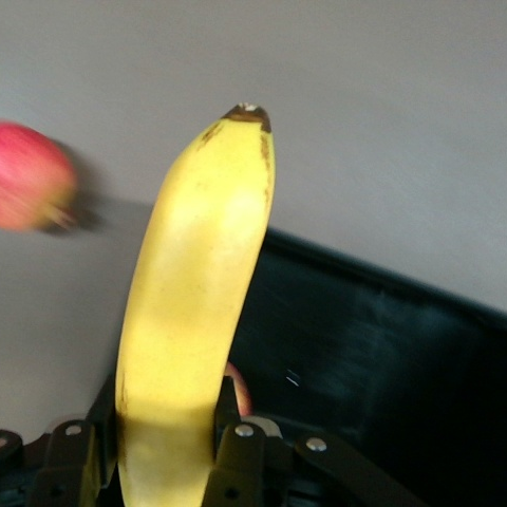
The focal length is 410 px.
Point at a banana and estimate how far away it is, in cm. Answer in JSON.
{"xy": [206, 229], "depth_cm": 11.7}
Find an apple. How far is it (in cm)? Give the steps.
Position in the image: (16, 180)
Opposite edges: (11, 230), (20, 125)
Size in the image = √((20 − 11)² + (230 − 125)²) = 105 px
True size ≈ 7.3 cm
Depth = focal length × true size / size in the image = 410 × 7.3 / 105 = 28.5 cm
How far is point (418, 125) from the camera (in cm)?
34.5
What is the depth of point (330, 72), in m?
0.336
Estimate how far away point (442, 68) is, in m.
0.339
